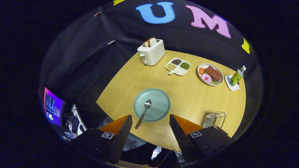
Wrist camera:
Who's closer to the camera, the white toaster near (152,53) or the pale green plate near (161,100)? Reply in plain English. From the camera's viewpoint, the closer of the white toaster near (152,53) and the pale green plate near (161,100) is the pale green plate.
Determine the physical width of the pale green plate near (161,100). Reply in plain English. The real width of the pale green plate near (161,100) is roughly 20.7cm.
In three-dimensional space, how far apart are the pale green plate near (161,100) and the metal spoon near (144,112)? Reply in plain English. The direct distance between the pale green plate near (161,100) and the metal spoon near (144,112) works out to 11.7cm.
